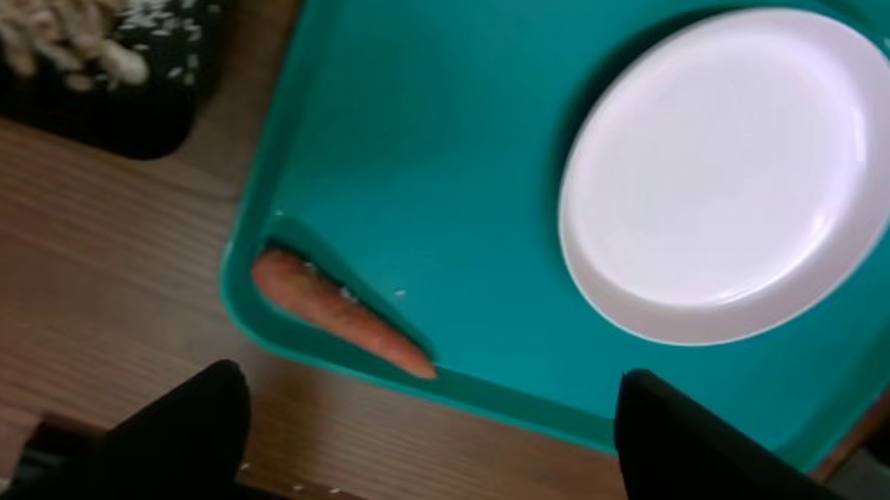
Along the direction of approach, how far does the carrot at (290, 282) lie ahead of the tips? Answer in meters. 0.164 m or so.
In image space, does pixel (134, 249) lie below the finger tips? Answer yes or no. No.
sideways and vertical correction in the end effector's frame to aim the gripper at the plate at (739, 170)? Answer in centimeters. You'd move 16.8 cm right and 4.7 cm down.
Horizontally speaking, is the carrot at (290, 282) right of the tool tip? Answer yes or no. No.
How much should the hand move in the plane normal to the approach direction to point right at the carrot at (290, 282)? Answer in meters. Go 0.073 m left and 0.092 m down.
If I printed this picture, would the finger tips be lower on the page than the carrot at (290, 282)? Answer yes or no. Yes.
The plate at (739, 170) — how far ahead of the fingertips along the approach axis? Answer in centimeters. Approximately 20.6 cm.
